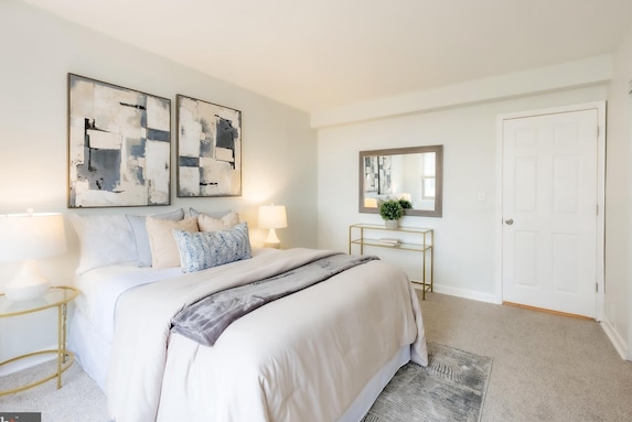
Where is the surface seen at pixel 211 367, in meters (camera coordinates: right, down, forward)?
(-0.39, 0.59, 1.20)

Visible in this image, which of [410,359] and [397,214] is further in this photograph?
[397,214]

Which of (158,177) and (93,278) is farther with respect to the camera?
(158,177)

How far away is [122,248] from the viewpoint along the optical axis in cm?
231

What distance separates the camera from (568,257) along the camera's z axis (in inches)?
122

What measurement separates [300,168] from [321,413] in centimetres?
344

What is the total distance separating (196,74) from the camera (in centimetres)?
309

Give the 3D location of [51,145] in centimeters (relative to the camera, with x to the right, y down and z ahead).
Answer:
(-186, -46, 221)

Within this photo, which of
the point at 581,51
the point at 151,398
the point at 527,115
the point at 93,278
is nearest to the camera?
the point at 151,398

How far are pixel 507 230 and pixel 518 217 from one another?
0.58 ft

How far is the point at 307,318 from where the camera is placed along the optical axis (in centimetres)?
141

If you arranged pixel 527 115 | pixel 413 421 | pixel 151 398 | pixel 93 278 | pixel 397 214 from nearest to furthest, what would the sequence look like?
pixel 151 398, pixel 413 421, pixel 93 278, pixel 527 115, pixel 397 214

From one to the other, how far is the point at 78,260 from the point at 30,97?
1.17m

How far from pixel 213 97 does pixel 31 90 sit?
4.82 ft

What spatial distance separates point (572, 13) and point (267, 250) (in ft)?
9.36

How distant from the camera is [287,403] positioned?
119cm

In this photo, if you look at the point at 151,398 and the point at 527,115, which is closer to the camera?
the point at 151,398

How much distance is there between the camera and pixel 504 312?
10.6 ft

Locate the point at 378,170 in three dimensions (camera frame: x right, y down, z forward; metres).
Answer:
(0.84, -0.55, 4.21)

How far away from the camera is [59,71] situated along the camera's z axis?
2.22 meters

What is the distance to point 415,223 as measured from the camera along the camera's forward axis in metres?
3.99

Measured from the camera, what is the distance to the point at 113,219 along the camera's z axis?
2.36 metres

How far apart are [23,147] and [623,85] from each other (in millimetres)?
4331
